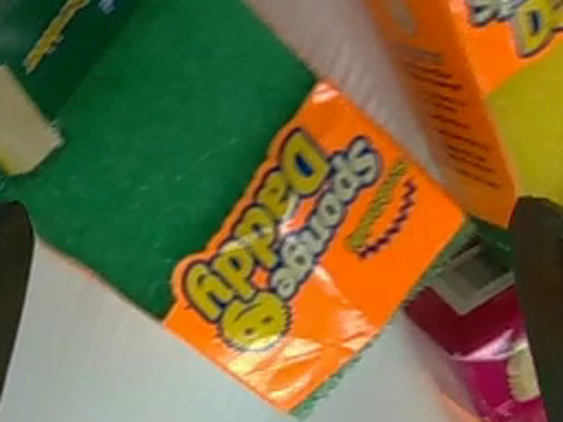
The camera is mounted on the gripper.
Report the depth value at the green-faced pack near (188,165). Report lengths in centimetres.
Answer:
19.4 cm
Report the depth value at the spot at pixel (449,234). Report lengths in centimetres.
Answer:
22.0 cm
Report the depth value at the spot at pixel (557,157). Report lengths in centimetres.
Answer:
22.2 cm
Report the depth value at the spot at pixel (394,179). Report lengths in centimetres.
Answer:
20.9 cm
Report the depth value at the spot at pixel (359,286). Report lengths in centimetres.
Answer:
21.4 cm
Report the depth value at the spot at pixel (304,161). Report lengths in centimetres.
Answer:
20.0 cm
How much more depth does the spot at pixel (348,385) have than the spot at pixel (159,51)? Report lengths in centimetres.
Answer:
10.2 cm
